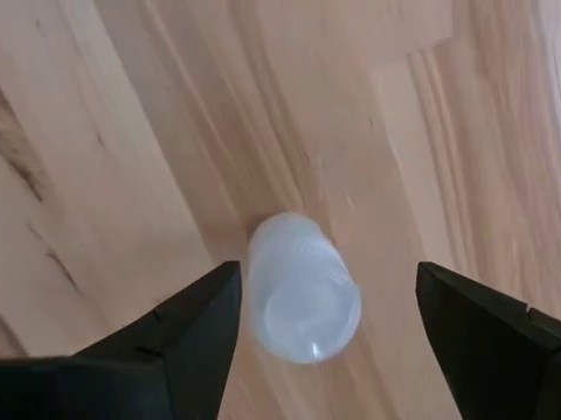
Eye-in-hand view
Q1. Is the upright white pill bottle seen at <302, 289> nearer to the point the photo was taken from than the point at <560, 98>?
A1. Yes.

